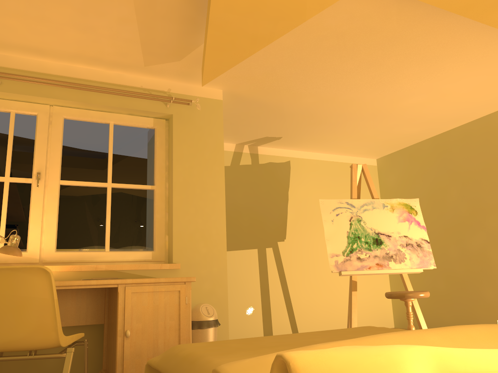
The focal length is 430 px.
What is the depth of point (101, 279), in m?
2.792
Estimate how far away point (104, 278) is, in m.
2.726
